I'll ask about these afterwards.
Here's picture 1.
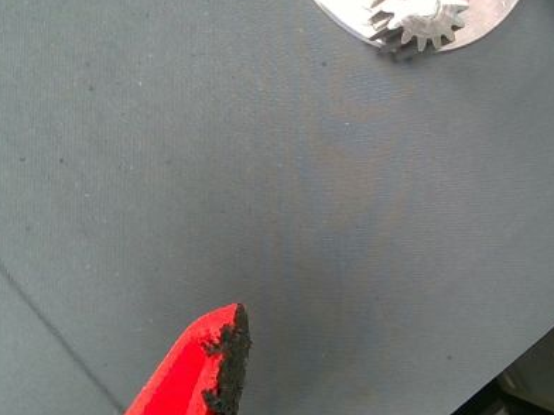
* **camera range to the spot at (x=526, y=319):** 29.3 centimetres
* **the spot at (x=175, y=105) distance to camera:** 24.7 centimetres
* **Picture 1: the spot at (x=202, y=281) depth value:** 25.5 centimetres
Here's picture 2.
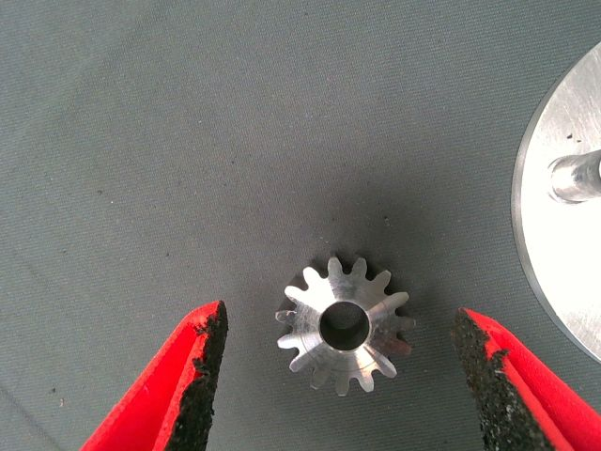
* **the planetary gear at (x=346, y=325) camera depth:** 11.3 centimetres
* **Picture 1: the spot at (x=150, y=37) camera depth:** 24.3 centimetres
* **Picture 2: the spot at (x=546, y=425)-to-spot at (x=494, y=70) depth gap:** 6.5 centimetres
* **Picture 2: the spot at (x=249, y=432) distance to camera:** 13.2 centimetres
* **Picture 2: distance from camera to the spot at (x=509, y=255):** 12.8 centimetres
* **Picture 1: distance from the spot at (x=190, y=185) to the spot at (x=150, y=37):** 6.6 centimetres
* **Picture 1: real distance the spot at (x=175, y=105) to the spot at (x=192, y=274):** 7.5 centimetres
